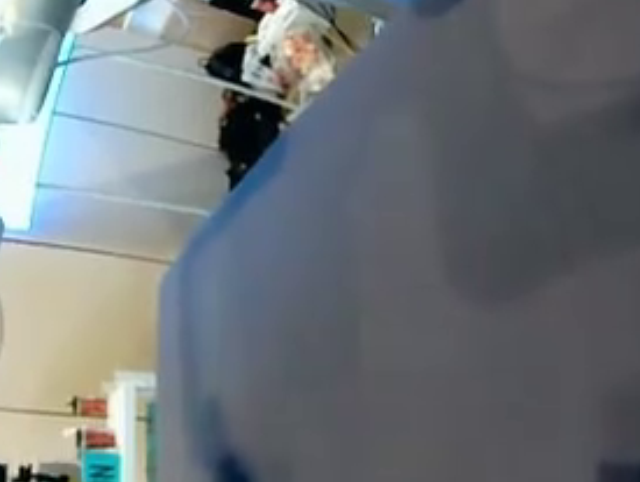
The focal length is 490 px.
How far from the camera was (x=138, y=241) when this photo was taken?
8.057 ft

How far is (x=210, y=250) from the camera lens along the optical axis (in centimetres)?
98.8

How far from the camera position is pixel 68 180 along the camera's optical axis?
239.9cm

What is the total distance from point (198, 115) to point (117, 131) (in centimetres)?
55.3

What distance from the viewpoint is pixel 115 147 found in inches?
102.69

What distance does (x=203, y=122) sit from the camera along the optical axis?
3.006m

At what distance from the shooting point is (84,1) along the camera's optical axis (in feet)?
2.325

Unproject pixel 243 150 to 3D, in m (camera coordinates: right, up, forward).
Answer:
(-0.441, 0.542, 2.844)

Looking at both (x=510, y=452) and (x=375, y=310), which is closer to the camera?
(x=510, y=452)

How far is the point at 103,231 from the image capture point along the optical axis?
92.74 inches

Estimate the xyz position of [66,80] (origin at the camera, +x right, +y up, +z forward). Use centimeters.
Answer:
(-144.9, 101.7, 253.1)

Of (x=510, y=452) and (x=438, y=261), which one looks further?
(x=438, y=261)

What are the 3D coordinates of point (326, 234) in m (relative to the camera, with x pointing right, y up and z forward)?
(0.009, 0.009, 0.621)

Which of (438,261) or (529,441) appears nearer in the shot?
(529,441)

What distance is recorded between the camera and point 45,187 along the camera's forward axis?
226.5 cm

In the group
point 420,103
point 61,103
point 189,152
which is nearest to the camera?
point 420,103

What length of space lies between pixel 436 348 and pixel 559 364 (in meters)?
0.129

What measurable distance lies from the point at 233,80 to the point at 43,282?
1.564 m

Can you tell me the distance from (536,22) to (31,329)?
2336 millimetres

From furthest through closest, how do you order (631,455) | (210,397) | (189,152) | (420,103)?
(189,152) > (210,397) > (420,103) > (631,455)

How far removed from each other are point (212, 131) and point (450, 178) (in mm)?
2757

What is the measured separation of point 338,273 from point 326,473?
0.234 metres

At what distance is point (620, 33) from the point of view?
0.318 metres
